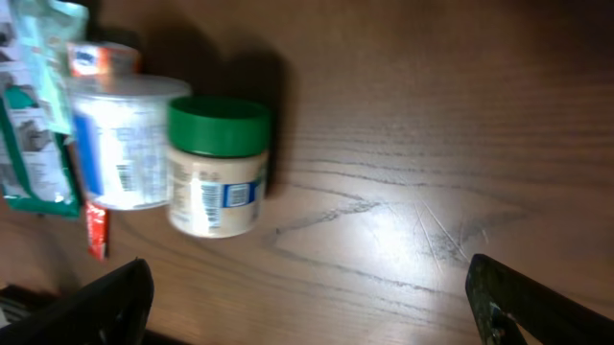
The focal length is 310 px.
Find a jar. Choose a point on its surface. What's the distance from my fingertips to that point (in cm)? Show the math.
Where the fingertips would meet: pixel (303, 285), depth ≈ 9.5 cm
Jar: pixel (218, 125), depth ≈ 17.6 cm
Forward = object depth - fingertip depth = 17.6 - 9.5 = 8.1 cm
Right of the fingertips ≈ -4.8 cm
Down from the fingertips ≈ -6.1 cm
Distance = √(forward² + right² + down²) = √(8.1² + (-4.8)² + (-6.1)²) = 11.2 cm
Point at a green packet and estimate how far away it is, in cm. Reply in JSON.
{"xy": [39, 186], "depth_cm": 36.1}
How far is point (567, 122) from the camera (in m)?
0.159
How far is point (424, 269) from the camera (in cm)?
21.6
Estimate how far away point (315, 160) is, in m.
0.224
